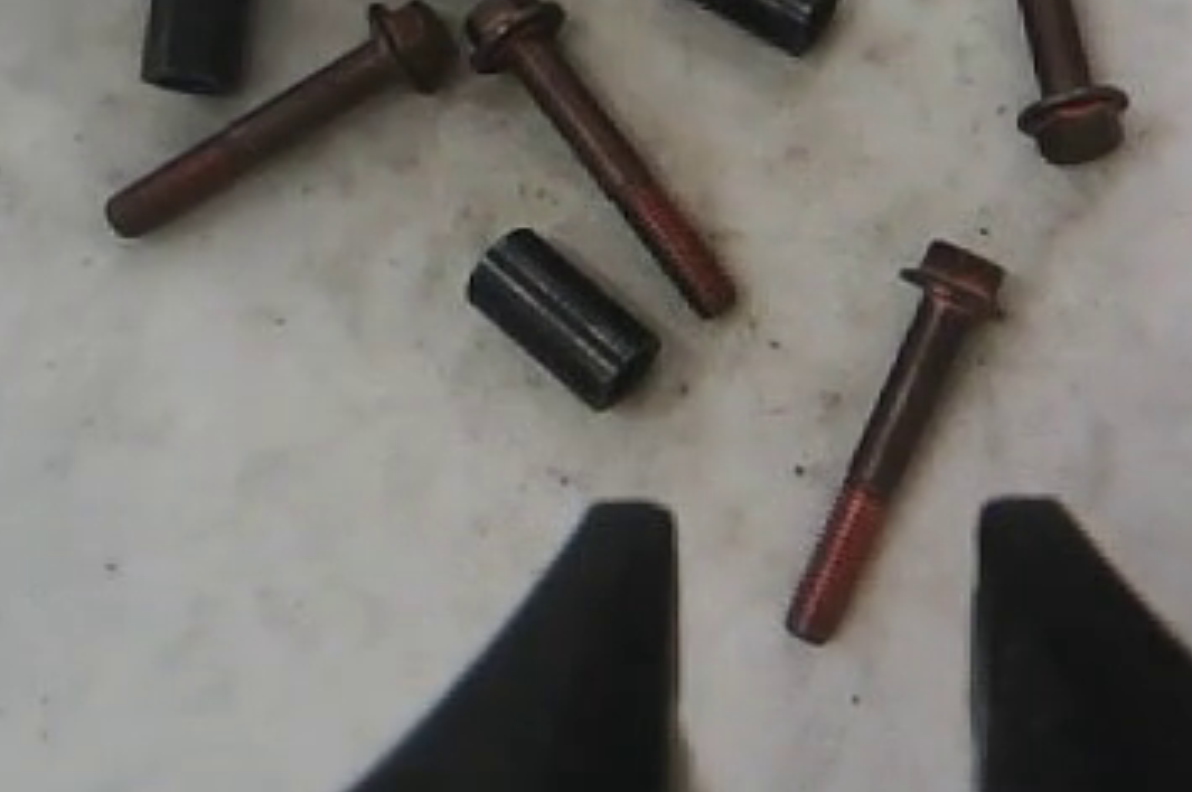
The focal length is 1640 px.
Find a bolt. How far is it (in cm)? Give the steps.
Location: (515, 25)
Endpoints: (485, 2), (716, 255)
Span in the image = √((716 - 485)² + (255 - 2)²) = 343 px
Actual span ≈ 6.5 cm
Distance from the camera = focal length × actual span / span in the image = 1640 × 6.5 / 343 = 31.1 cm
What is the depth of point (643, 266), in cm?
31.3
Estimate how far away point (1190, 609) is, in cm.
29.0
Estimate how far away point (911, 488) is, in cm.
30.0
